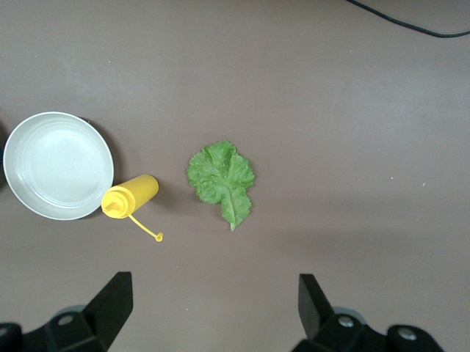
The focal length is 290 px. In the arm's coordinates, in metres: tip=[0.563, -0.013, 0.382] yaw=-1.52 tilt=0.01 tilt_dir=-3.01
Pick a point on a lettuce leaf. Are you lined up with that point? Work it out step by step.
Lettuce leaf: at (221, 175)
Where the gripper would land: (228, 183)
Error right in the image ≈ -0.013 m
Error up in the image ≈ 0.015 m
Image right, in the arm's axes = (cos(yaw), sin(yaw)) = (cos(-1.52), sin(-1.52)) = (0.051, -0.999)
Image up, in the arm's axes = (-sin(yaw), cos(yaw)) = (0.999, 0.051)
Move = error right × image right + error up × image up = -0.013 × (0.051, -0.999) + 0.015 × (0.999, 0.051) = (0.014, 0.014) m
New position = tip + move = (0.563, -0.013) + (0.014, 0.014) = (0.577, 0.001) m
Distance to move = √(0.014² + 0.014²) = 0.01980 m
Lined up (within 0.02 m)? 0.01980 < 0.02, so yes
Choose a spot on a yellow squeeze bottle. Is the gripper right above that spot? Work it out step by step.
Yellow squeeze bottle: at (126, 197)
Where the gripper would land: (228, 183)
Error right in the image ≈ -0.141 m
Error up in the image ≈ 0.002 m
Image right, in the arm's axes = (cos(yaw), sin(yaw)) = (cos(-1.52), sin(-1.52)) = (0.051, -0.999)
Image up, in the arm's axes = (-sin(yaw), cos(yaw)) = (0.999, 0.051)
Move = error right × image right + error up × image up = -0.141 × (0.051, -0.999) + 0.002 × (0.999, 0.051) = (-0.005, 0.141) m
New position = tip + move = (0.563, -0.013) + (-0.005, 0.141) = (0.558, 0.128) m
Distance to move = √((-0.005)² + 0.141²) = 0.141 m
Lined up (within 0.02 m)? 0.141 ≥ 0.02, so no
